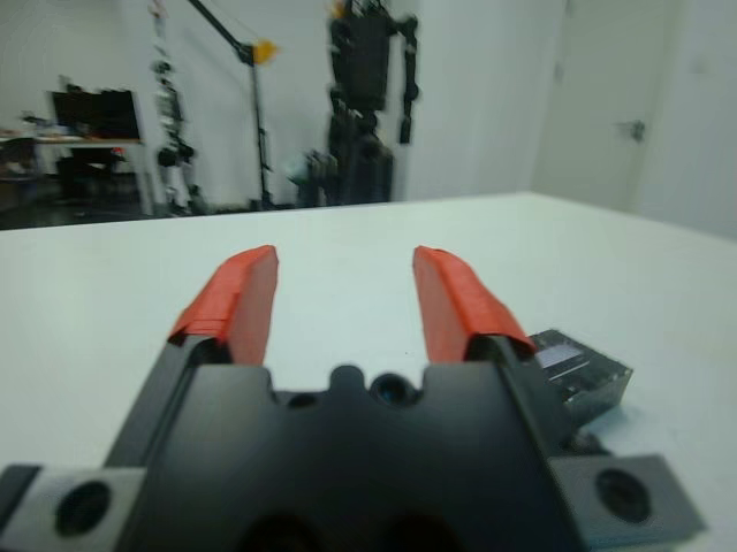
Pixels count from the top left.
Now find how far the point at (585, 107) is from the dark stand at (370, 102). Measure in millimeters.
Close to 1450 mm.

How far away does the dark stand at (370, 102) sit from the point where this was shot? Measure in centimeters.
109.1 cm or so.

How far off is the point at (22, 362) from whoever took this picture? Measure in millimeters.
I'd say 234 mm.

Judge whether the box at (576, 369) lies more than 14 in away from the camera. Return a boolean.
false

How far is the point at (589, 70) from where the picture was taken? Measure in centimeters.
Its depth is about 176.9 cm.

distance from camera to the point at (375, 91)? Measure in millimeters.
Maybe 1082 mm.

